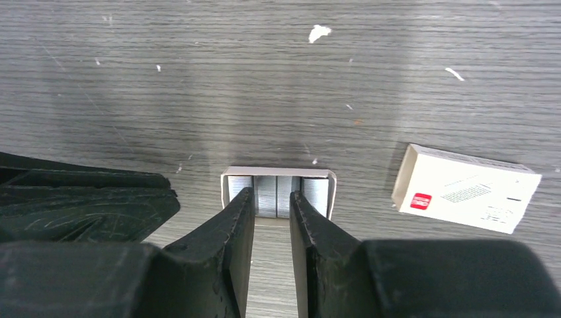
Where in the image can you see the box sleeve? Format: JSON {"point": [466, 189]}
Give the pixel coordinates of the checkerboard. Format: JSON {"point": null}
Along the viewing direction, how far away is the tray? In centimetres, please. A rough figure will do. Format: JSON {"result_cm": 15}
